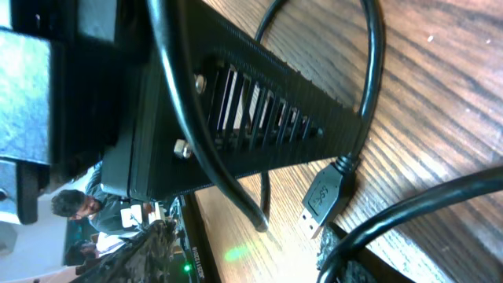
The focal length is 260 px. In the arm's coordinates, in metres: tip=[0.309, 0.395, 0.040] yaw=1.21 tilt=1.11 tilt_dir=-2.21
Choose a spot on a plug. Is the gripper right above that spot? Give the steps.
Plug: pixel (331, 192)
Where the gripper would land: (326, 212)
Offset right in the image ≈ 0.002 m
Offset up in the image ≈ 0.010 m
Image right, in the arm's axes = (cos(yaw), sin(yaw)) = (cos(1.21), sin(1.21)) = (0.353, 0.936)
Image up, in the arm's axes = (-sin(yaw), cos(yaw)) = (-0.936, 0.353)
Move = offset right × image right + offset up × image up = 0.002 × (0.353, 0.936) + 0.010 × (-0.936, 0.353) = (-0.009, 0.005) m
Goal = tip + move = (0.309, 0.395) + (-0.009, 0.005) = (0.300, 0.400) m
Distance to move = √((-0.009)² + 0.005²) = 0.010 m
Lined up (within 0.02 m)? 0.010 < 0.02, so yes
